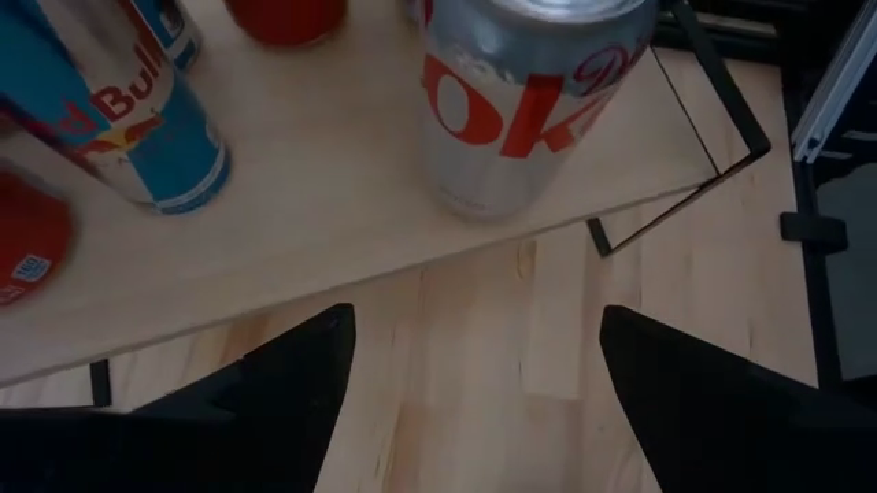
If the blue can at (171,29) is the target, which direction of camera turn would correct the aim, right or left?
left
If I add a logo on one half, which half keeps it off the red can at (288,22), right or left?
right
